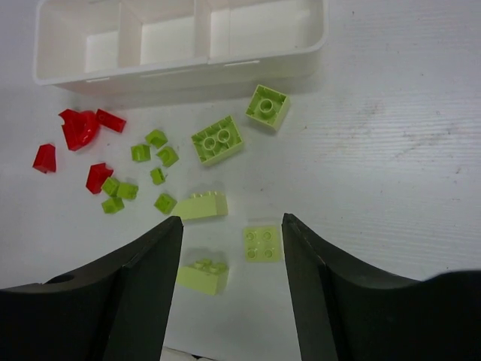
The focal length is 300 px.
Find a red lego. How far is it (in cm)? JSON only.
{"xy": [43, 163], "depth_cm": 35.6}
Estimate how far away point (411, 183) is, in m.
0.256
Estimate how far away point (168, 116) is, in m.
0.329
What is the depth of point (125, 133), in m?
0.344
